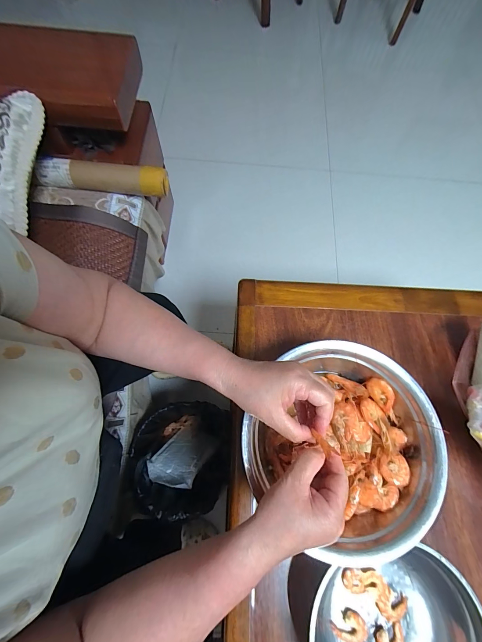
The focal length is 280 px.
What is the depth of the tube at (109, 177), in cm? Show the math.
Endpoints: (33, 171), (168, 183)
Physical size ≈ 30.9 cm
Size in the image = √((168 - 33)² + (183 - 171)²) = 136 px
Depth = focal length · physical size / size in the image = 280 · 30.9 / 136 = 63.6 cm
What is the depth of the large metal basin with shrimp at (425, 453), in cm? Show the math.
Endpoints: (344, 340), (344, 566)
Physical size ≈ 31.4 cm
Size in the image = 566 - 340 = 226 px
Depth = focal length · physical size / size in the image = 280 · 31.4 / 226 = 38.9 cm
